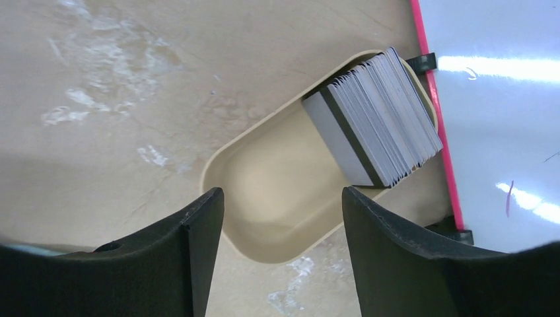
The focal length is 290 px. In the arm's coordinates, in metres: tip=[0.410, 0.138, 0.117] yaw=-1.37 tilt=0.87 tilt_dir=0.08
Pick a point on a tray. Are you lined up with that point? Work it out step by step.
Tray: pixel (264, 172)
Spot straight below the gripper: (266, 176)
Error right in the picture ≈ -0.001 m
Error up in the picture ≈ 0.004 m
Picture right, in the arm's axes = (cos(yaw), sin(yaw)) = (cos(-1.37), sin(-1.37)) = (0.199, -0.980)
Picture up, in the arm's axes = (-sin(yaw), cos(yaw)) = (0.980, 0.199)
Move = error right · picture right + error up · picture up = -0.001 · (0.199, -0.980) + 0.004 · (0.980, 0.199) = (0.004, 0.002) m
Target = tip + move = (0.410, 0.138) + (0.004, 0.002) = (0.414, 0.140) m
Length of the move = √(0.004² + 0.002²) = 0.004 m
Lined up (within 0.02 m)? 0.004 < 0.02, so yes
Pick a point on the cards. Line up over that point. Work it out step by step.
Cards: pixel (380, 115)
Spot straight below the gripper: (266, 176)
Error right in the picture ≈ 0.077 m
Error up in the picture ≈ 0.047 m
Picture right, in the arm's axes = (cos(yaw), sin(yaw)) = (cos(-1.37), sin(-1.37)) = (0.199, -0.980)
Picture up, in the arm's axes = (-sin(yaw), cos(yaw)) = (0.980, 0.199)
Move = error right · picture right + error up · picture up = 0.077 · (0.199, -0.980) + 0.047 · (0.980, 0.199) = (0.061, -0.066) m
Target = tip + move = (0.410, 0.138) + (0.061, -0.066) = (0.471, 0.072) m
Length of the move = √(0.061² + (-0.066)²) = 0.090 m
Lined up before moving (within 0.02 m)? 0.090 ≥ 0.02, so no
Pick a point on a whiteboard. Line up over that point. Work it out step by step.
Whiteboard: pixel (502, 99)
Spot straight below the gripper: (266, 176)
Error right in the picture ≈ 0.180 m
Error up in the picture ≈ 0.063 m
Picture right, in the arm's axes = (cos(yaw), sin(yaw)) = (cos(-1.37), sin(-1.37)) = (0.199, -0.980)
Picture up, in the arm's axes = (-sin(yaw), cos(yaw)) = (0.980, 0.199)
Move = error right · picture right + error up · picture up = 0.180 · (0.199, -0.980) + 0.063 · (0.980, 0.199) = (0.098, -0.164) m
Target = tip + move = (0.410, 0.138) + (0.098, -0.164) = (0.508, -0.026) m
Length of the move = √(0.098² + (-0.164)²) = 0.191 m
Lined up before moving (within 0.02 m)? 0.191 ≥ 0.02, so no
